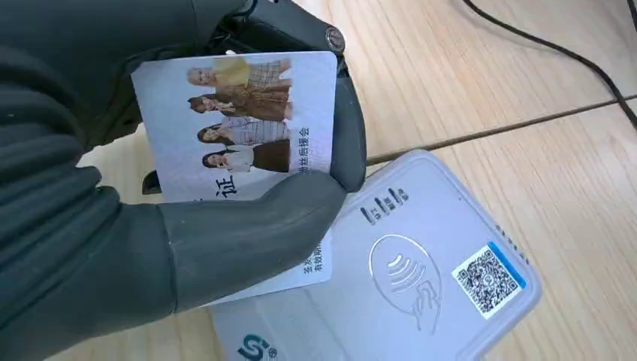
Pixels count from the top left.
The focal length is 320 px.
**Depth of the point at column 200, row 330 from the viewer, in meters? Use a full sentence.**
The point at column 200, row 330 has a depth from the camera of 0.136 meters.

